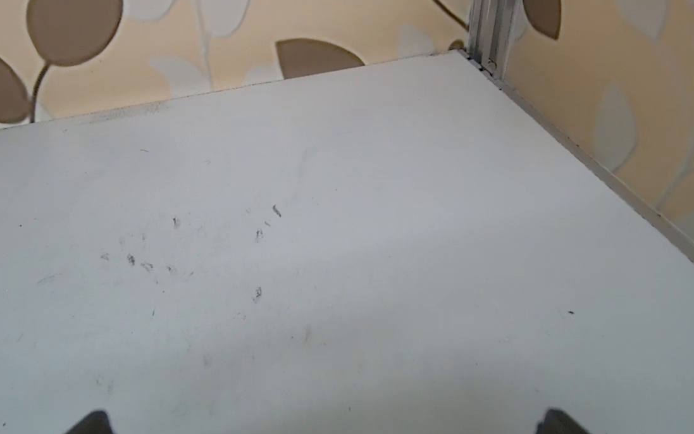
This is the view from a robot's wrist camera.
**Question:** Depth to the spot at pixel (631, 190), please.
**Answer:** 36.9 centimeters

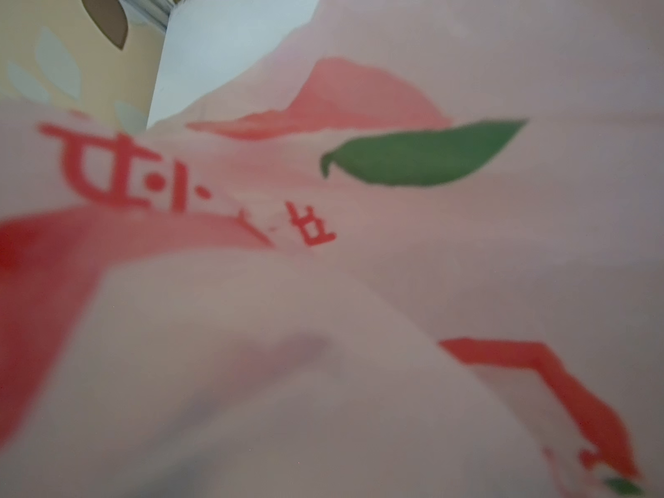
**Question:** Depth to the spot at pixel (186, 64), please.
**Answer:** 36.8 centimeters

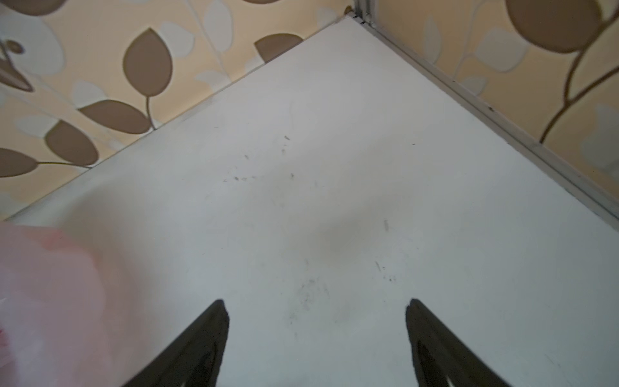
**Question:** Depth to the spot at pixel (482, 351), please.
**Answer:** 18.3 centimeters

